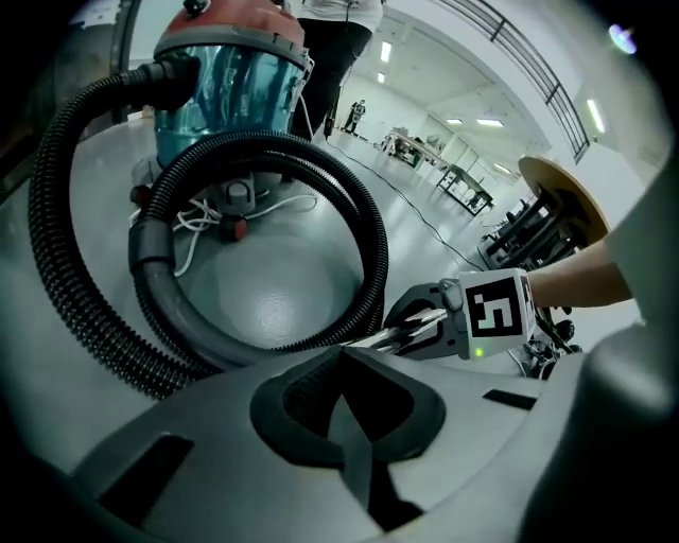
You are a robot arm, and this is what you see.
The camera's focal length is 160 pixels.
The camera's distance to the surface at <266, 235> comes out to 33.0 centimetres.
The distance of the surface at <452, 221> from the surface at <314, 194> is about 127.5 centimetres.
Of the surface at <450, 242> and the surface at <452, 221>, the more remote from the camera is the surface at <452, 221>.
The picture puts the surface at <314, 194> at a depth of 51.2 centimetres.
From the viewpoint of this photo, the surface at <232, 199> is 23.4 centimetres away.
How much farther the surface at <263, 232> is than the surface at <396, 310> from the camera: 8.6 centimetres.
